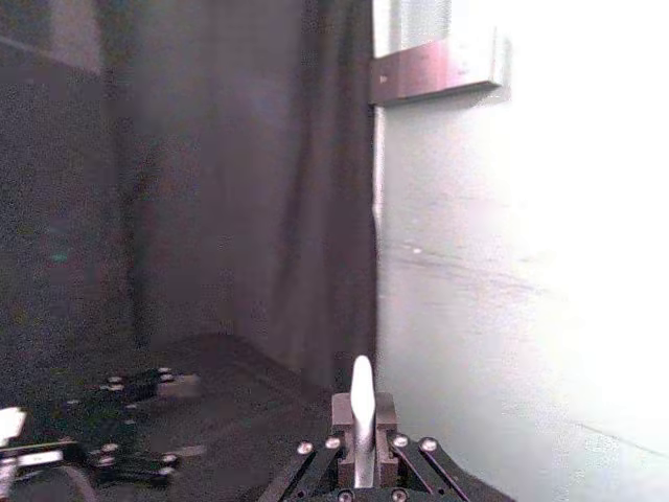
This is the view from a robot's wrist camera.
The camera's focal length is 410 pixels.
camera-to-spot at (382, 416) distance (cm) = 13.9
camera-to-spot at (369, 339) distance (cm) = 91.4
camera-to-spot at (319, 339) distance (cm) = 86.2
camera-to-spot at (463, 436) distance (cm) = 80.9
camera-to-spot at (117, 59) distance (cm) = 61.4
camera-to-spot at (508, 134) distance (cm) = 64.9
